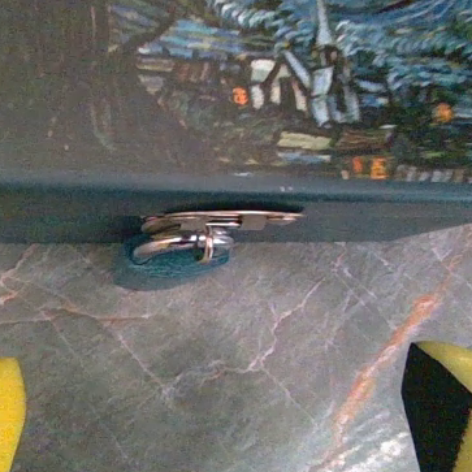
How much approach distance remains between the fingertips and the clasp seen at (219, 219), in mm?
8 mm
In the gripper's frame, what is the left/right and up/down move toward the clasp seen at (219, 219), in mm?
1 mm right, 27 mm up
